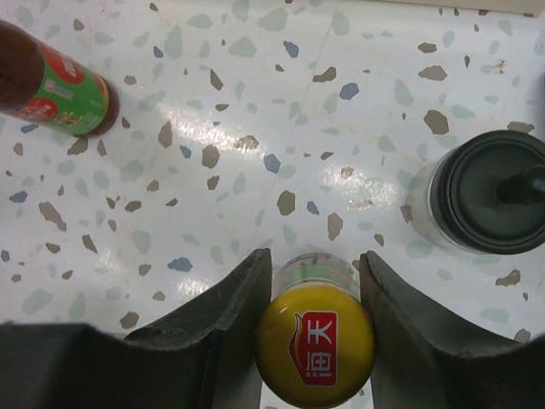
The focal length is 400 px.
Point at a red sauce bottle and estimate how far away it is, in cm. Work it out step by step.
Location: (36, 85)
Edge pixels: (29, 120), (56, 51)
Size in the image = √((56 - 29)² + (120 - 51)²) = 74 px
Physical size ≈ 4.8 cm
Depth = focal length × physical size / size in the image = 400 × 4.8 / 74 = 25.9 cm
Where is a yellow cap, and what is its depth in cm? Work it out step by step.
Location: (314, 331)
Edge pixels: (315, 284), (315, 408)
Size in the image = 408 - 284 = 124 px
Physical size ≈ 3.2 cm
Depth = focal length × physical size / size in the image = 400 × 3.2 / 124 = 10.3 cm
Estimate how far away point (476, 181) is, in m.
0.195
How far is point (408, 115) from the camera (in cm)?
30.7
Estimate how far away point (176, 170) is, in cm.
31.9
